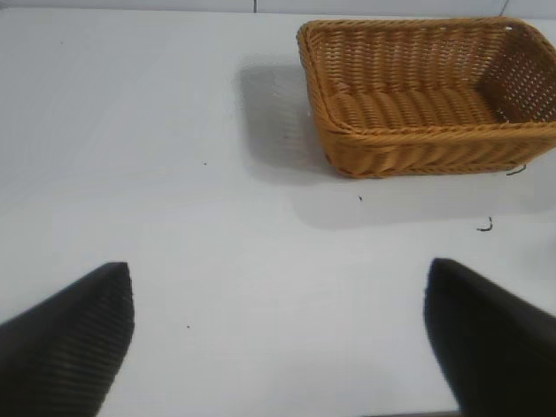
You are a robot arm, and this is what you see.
* **less depth (the spot at (184,298) vs the spot at (328,173)):** the spot at (184,298)
* **d(the spot at (252,270), the spot at (189,320)):** 2.7 inches
* **estimated depth of the spot at (252,270):** 16.0 inches
* **which farther the spot at (189,320) vs the spot at (365,116):** the spot at (365,116)
* **the spot at (184,298) distance from the spot at (328,173):** 7.7 inches
* **sensor-to-spot at (279,201) distance:** 17.9 inches
* **measured depth of the spot at (109,149):** 19.0 inches
* **the spot at (365,116) to the spot at (279,201) straight line:** 6.1 inches
